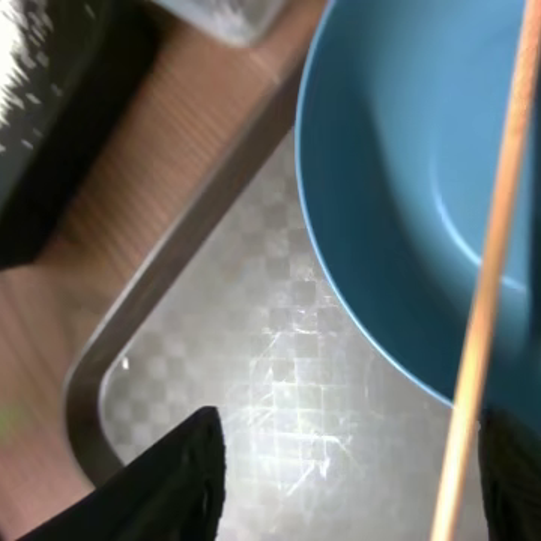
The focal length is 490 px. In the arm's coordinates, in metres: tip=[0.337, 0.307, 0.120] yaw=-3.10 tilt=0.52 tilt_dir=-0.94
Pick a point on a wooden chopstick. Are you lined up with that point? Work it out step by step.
Wooden chopstick: at (474, 361)
Spot straight below the gripper: (410, 366)
Offset right in the picture ≈ 0.021 m
Offset up in the picture ≈ 0.004 m
Picture right, in the arm's axes = (cos(yaw), sin(yaw)) = (cos(-3.10), sin(-3.10)) = (-0.999, -0.042)
Picture up, in the arm's axes = (-sin(yaw), cos(yaw)) = (0.042, -0.999)
Move = offset right × picture right + offset up × picture up = 0.021 × (-0.999, -0.042) + 0.004 × (0.042, -0.999) = (-0.021, -0.005) m
New position = tip + move = (0.337, 0.307) + (-0.021, -0.005) = (0.316, 0.302) m
Distance to move = √((-0.021)² + (-0.005)²) = 0.022 m
Lined up (within 0.02 m)? 0.022 ≥ 0.02, so no
